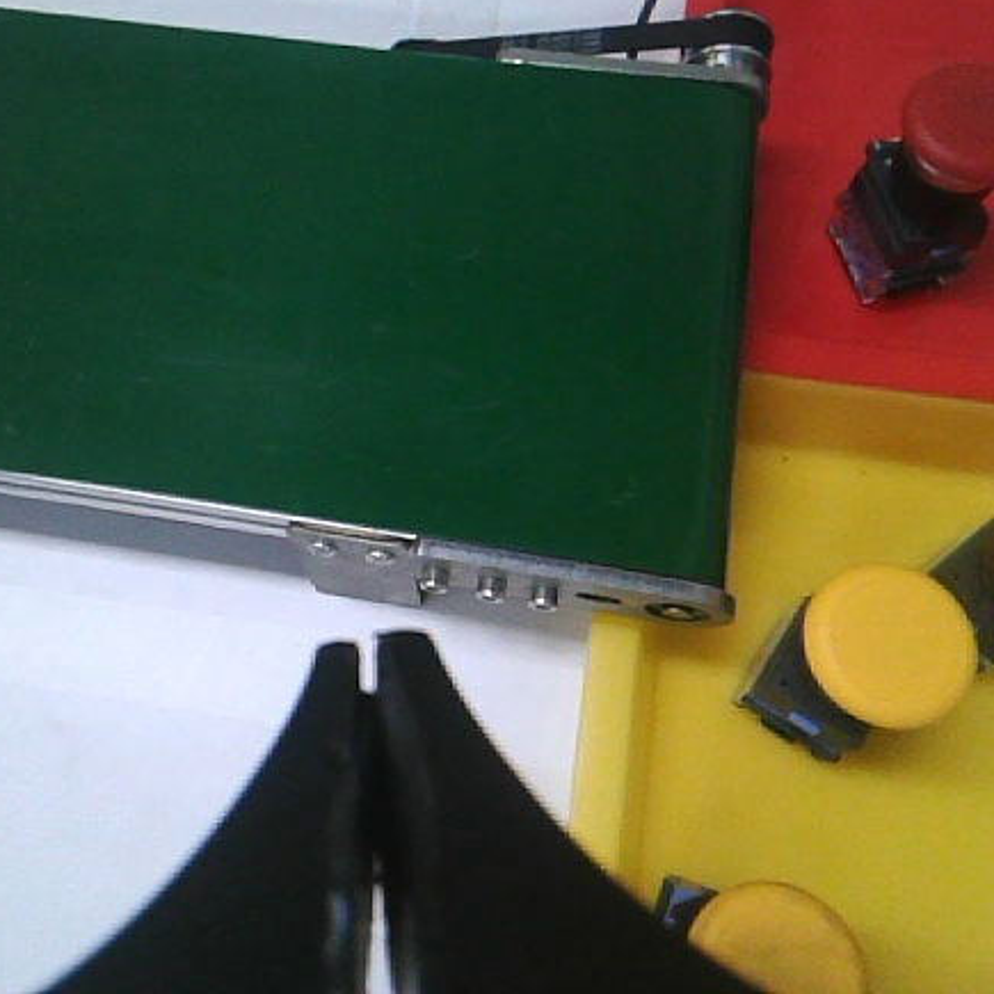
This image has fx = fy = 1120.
What is the full left/right, up/down, forward/back move of the jaws toward the red button at (974, 119)? Reply in plain English.
Answer:
Estimate: 6.4 in to the right, 1.5 in up and 8.8 in forward.
how do i move the hand so it points straight at the yellow tray at (954, 835), left/right and up/down
Answer in a sentence.
Answer:
Slide 6.3 in to the right and 5.8 in down.
how do i move the hand so it points straight at the orange-yellow cap at (766, 931), left/right and up/down
Answer in a sentence.
Answer:
The offset is 3.3 in to the right and 4.6 in down.
Exercise: find the lateral displacement from the fingertips to the yellow button at (887, 634). Tell me briefly.
Answer:
Roughly 4.6 in to the right.
How deep is the orange-yellow cap at (766, 931) relative to the fingertips, in the gripper's pointing direction? Tell me briefly.
Answer:
Approx. 3.6 in.
